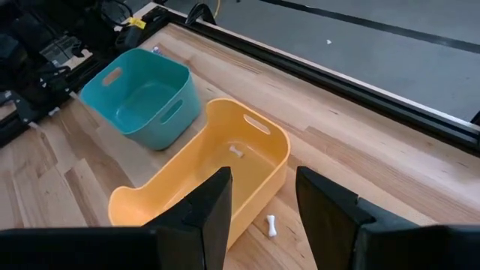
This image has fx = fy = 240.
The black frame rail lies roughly 11.9 inches from the fingertips.
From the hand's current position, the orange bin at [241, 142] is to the left.
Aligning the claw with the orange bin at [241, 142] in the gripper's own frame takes 0.6 inches left and 3.3 inches down.
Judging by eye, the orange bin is 14.5 inches from the camera.
